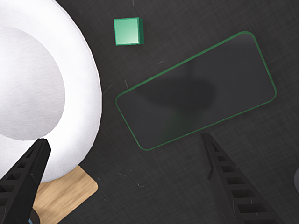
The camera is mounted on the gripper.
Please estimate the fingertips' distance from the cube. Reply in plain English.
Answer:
The cube sits 12.2 centimetres from the gripper's fingertips.
